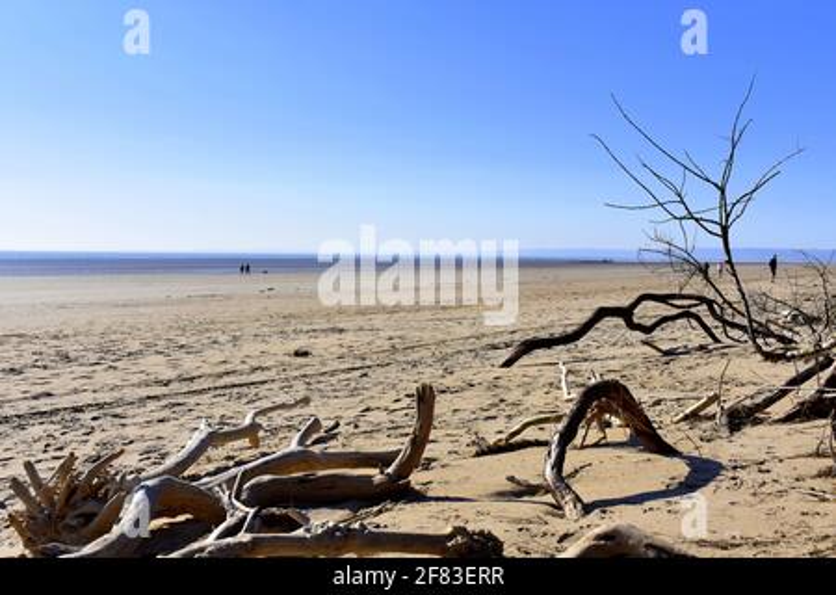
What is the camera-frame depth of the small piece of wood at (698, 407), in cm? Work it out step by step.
Edge pixels: (674, 423), (720, 392)
Real span parallel to the image plane ≈ 42.7 cm
Span in the image = √((720 - 674)² + (423 - 392)²) = 55 px
Focal length ≈ 750 px
Depth = focal length × real span / span in the image = 750 × 42.7 / 55 = 582.3 cm
